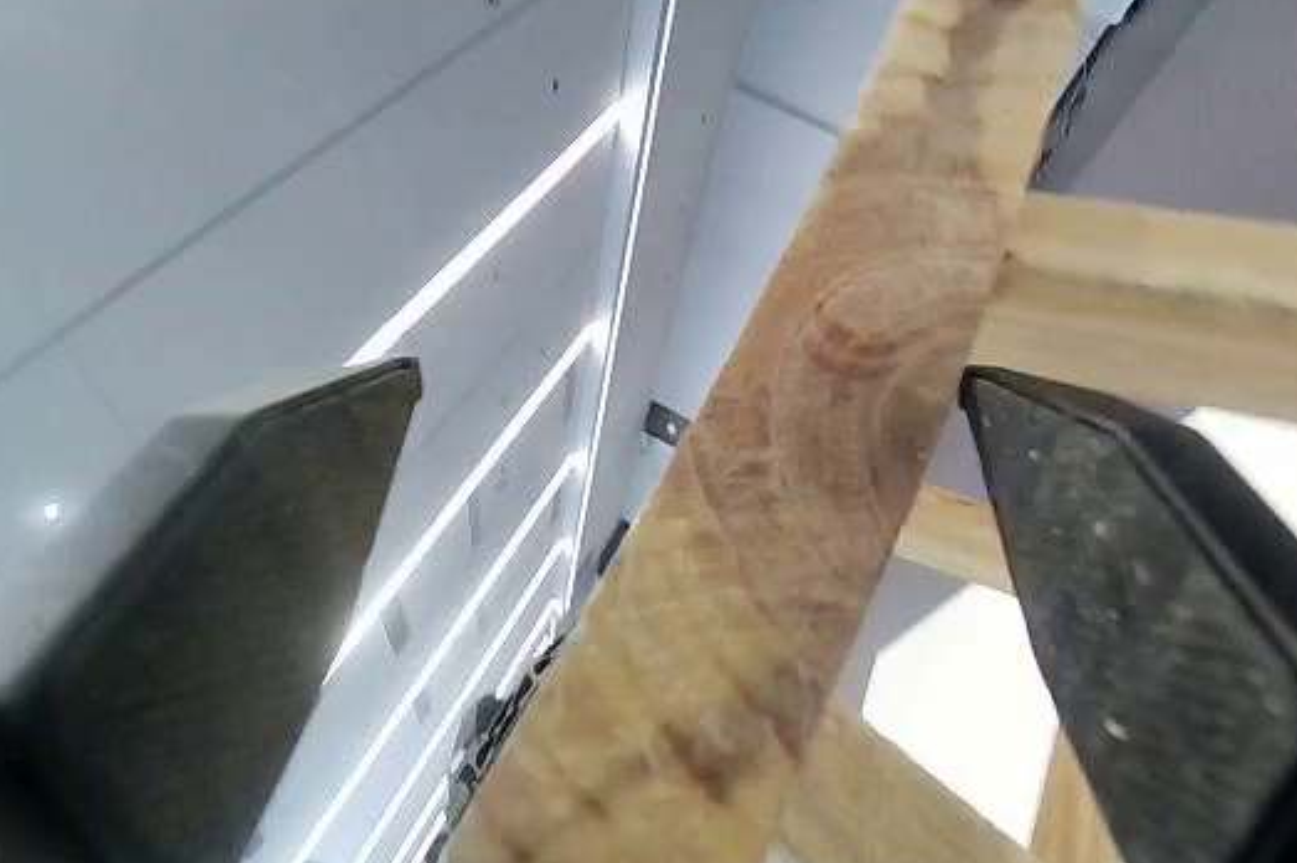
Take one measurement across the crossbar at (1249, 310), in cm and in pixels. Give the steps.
True size ≈ 3.2 cm
Edge pixels: (1232, 409), (1266, 221)
Apparent size = √((1266 − 1232)² + (409 − 221)²) = 191 px
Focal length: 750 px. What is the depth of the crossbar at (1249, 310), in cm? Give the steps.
Distance = focal length × true size / apparent size = 750 × 3.2 / 191 = 12.6 cm
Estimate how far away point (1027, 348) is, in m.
0.130
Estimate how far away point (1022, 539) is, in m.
0.081
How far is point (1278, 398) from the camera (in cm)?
12.7
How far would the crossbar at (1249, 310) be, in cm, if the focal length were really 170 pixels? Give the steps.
Distance = focal length × true size / apparent size = 170 × 3.2 / 191 = 2.8 cm
